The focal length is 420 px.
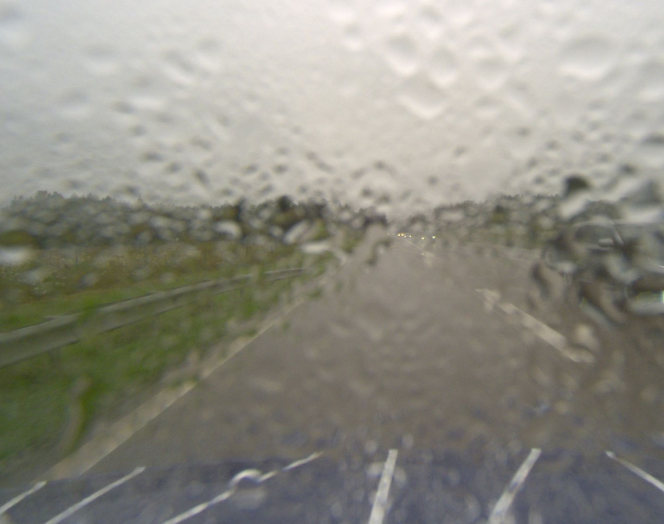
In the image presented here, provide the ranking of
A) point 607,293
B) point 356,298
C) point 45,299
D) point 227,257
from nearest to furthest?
point 607,293
point 356,298
point 45,299
point 227,257

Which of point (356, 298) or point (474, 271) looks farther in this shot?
point (474, 271)

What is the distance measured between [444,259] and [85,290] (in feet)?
51.8

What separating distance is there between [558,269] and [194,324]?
27.6 ft

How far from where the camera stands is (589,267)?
8.52m

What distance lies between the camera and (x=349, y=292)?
12.0 metres

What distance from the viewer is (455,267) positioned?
1797 centimetres

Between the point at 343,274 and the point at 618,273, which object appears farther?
the point at 343,274

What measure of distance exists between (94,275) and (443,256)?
17.5 meters

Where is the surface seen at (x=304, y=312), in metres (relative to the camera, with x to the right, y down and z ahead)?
(-0.50, 1.06, 9.40)

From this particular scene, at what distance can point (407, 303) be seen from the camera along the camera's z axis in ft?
31.3

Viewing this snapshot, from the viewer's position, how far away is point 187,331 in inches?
306

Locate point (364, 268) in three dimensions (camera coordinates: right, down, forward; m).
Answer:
(1.68, 0.30, 19.83)

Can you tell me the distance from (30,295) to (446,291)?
11396 mm

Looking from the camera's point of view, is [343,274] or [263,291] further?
[343,274]

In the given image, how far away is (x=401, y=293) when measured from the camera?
36.9 ft

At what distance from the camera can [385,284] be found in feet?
43.8

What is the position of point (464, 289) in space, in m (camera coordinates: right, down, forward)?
(3.66, 0.74, 11.09)

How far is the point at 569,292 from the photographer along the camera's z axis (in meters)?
9.37

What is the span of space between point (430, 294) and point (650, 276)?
4.88 m

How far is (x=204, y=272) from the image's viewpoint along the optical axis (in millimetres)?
21426

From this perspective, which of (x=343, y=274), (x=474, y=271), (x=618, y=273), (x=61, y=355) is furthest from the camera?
(x=343, y=274)

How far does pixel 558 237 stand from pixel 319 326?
6679mm
